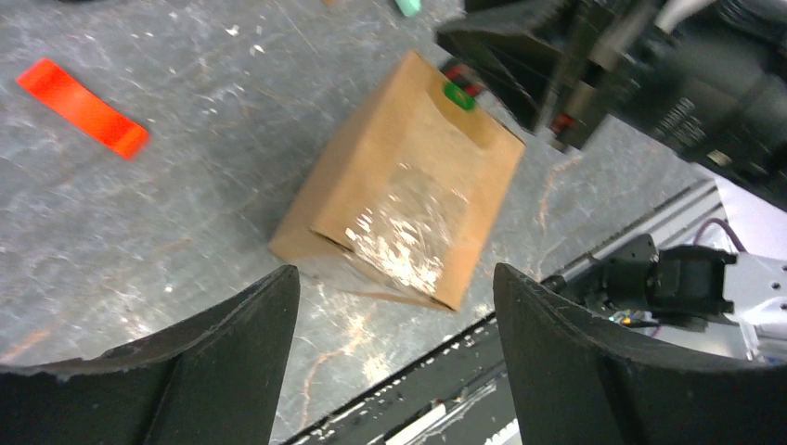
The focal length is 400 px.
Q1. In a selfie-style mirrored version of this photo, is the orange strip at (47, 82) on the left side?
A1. no

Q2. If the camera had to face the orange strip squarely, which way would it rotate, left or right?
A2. left

